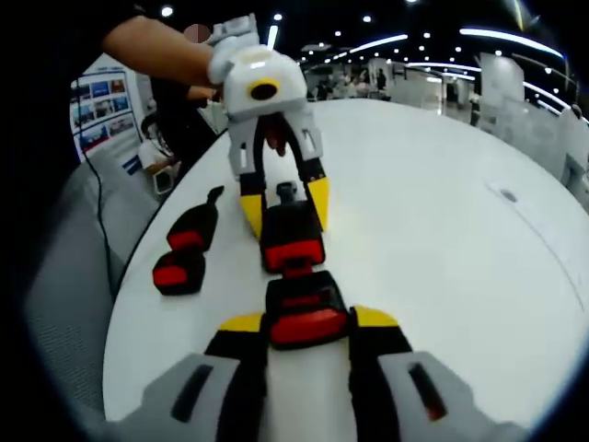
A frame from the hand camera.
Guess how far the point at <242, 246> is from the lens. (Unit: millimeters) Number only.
198
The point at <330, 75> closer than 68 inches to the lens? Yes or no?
No.
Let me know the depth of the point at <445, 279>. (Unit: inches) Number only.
5.0
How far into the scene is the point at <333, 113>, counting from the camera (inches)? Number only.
29.1
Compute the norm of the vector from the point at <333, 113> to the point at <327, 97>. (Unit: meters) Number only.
5.015
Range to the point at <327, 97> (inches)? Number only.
180.9
